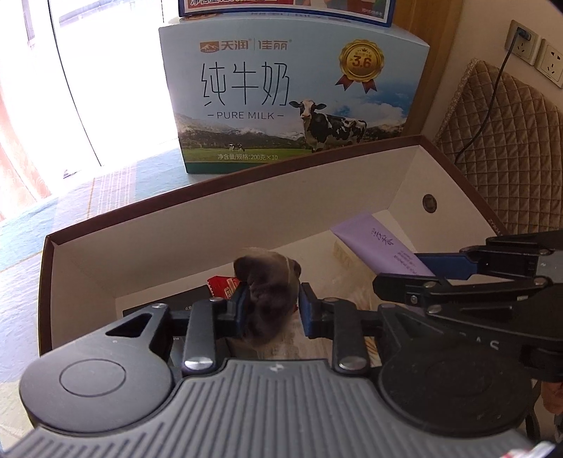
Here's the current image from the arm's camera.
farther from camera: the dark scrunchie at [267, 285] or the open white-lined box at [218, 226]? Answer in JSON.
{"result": "open white-lined box"}

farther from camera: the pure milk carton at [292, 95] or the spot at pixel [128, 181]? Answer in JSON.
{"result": "spot at pixel [128, 181]"}

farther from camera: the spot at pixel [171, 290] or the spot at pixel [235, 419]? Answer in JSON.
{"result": "spot at pixel [171, 290]"}

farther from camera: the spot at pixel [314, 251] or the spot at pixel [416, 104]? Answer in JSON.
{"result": "spot at pixel [416, 104]"}

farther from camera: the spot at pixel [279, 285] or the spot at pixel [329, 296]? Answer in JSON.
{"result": "spot at pixel [329, 296]"}

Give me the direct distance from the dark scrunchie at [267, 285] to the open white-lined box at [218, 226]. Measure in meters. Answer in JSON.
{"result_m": 0.084}

